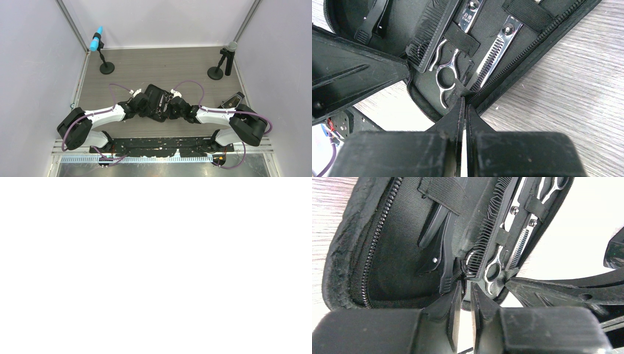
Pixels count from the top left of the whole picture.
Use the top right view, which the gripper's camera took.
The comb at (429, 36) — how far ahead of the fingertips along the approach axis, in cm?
5.5 centimeters along the approach axis.

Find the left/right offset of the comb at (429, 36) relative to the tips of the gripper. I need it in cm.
Estimate: 3.5 centimeters to the left.

